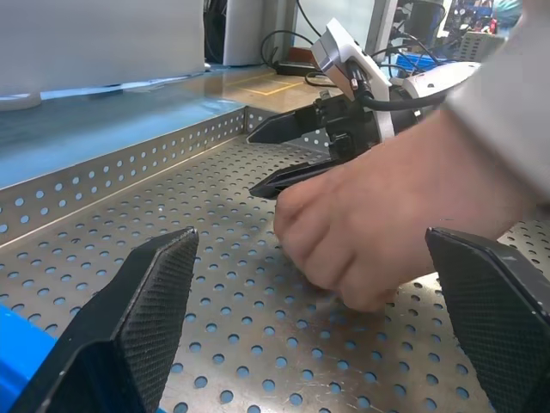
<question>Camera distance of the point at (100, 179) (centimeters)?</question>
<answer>~29.4 cm</answer>
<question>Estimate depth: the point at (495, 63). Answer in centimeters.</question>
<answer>~13.8 cm</answer>
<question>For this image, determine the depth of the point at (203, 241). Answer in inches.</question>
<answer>~10.2 in</answer>
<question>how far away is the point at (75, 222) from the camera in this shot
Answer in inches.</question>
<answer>~10.4 in</answer>
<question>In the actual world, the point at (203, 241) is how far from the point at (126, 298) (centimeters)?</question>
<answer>~19.6 cm</answer>
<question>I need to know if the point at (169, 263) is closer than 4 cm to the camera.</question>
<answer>no</answer>
